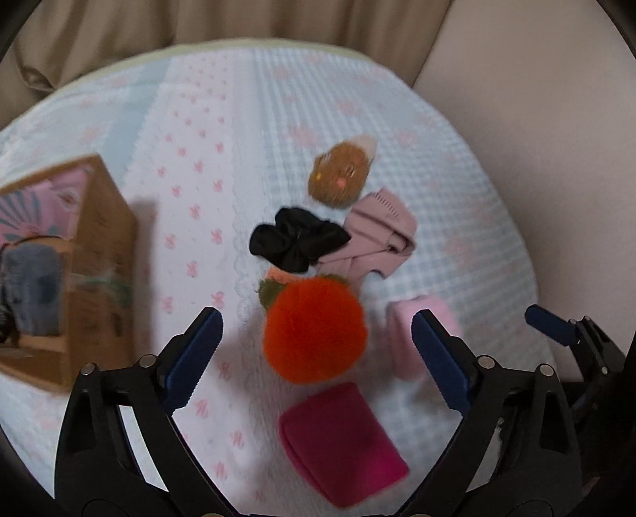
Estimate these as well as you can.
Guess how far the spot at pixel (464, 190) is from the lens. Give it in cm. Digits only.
28.9
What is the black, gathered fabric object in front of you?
a hair scrunchie
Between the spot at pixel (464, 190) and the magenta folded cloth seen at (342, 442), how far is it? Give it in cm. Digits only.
32.5
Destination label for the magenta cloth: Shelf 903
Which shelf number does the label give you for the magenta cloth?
Shelf 903
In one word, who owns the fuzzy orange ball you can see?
I can't tell from the photo.
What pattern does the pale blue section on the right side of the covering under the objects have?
It has a small blue and white check with faint pink flowers.
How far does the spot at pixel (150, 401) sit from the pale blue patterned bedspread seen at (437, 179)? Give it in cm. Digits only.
34.7
